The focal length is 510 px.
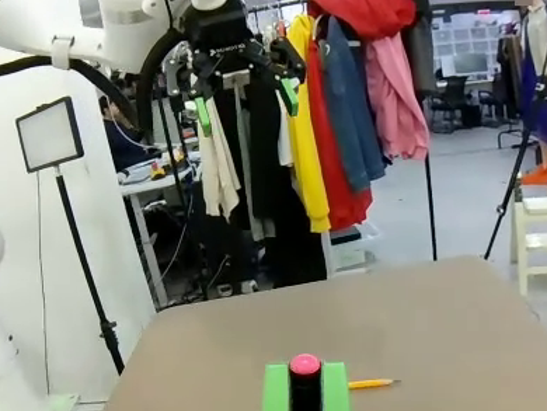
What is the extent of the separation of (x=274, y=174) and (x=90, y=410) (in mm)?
1209

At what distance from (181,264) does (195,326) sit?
2.79 m

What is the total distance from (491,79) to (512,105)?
49.5 cm

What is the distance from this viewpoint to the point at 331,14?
1.78 metres

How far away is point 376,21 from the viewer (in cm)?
176.9

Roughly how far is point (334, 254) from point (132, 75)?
102.12 inches

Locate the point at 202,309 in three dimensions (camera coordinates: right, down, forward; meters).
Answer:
(-0.126, 0.181, 0.879)

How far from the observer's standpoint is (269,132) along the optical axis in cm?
185.6

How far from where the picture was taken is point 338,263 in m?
3.13

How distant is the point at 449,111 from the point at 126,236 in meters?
4.67

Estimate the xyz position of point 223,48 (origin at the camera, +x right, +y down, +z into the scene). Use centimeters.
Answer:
(-5.6, -17.6, 55.1)

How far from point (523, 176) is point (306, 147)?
315.4 cm

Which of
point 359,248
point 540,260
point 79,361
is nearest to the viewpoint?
point 79,361

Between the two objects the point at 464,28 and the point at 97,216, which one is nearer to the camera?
the point at 97,216

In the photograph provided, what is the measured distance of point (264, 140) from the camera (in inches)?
73.49

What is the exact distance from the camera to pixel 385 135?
196.7cm

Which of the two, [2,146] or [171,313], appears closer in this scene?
[171,313]

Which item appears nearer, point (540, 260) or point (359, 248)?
point (540, 260)

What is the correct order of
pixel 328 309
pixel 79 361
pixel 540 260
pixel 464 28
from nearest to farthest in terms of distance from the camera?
pixel 328 309 → pixel 79 361 → pixel 540 260 → pixel 464 28

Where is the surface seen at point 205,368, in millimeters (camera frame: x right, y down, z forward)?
(-98, 228, 690)

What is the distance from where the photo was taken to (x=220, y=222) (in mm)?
2977

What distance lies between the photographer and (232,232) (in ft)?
9.79

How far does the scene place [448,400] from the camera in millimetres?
511
